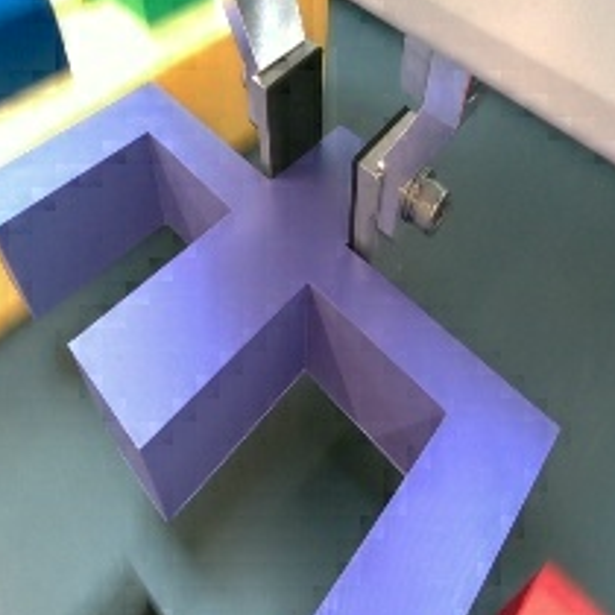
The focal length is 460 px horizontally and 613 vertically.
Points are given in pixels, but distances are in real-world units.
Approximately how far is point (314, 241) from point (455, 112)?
0.048 m

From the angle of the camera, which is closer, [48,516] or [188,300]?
[188,300]

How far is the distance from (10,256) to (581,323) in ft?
0.705

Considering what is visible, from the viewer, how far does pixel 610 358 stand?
183 mm

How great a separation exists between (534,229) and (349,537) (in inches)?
5.80

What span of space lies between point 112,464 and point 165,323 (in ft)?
0.207

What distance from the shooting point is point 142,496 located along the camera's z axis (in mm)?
152

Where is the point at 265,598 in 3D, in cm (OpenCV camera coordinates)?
(-1.3, 6.7, 13.7)

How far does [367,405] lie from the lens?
132 millimetres

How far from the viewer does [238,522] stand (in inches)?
5.85

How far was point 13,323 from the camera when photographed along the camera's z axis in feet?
0.615

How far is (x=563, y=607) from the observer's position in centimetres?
10.9

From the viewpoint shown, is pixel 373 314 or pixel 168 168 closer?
pixel 373 314

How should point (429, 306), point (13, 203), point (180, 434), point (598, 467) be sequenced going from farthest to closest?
point (429, 306), point (598, 467), point (13, 203), point (180, 434)

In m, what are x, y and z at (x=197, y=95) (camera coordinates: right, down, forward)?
(-0.050, -0.073, 0.210)

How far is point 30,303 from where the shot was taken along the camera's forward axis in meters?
0.153

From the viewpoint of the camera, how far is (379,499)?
153 mm

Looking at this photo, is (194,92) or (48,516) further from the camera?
(194,92)

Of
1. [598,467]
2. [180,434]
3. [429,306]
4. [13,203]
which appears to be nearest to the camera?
[180,434]

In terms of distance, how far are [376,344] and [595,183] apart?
0.188m

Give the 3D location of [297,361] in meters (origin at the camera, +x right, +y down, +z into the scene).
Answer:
(-0.003, 0.013, 0.141)

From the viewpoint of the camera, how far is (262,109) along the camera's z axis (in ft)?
0.455

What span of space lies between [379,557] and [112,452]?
0.108m
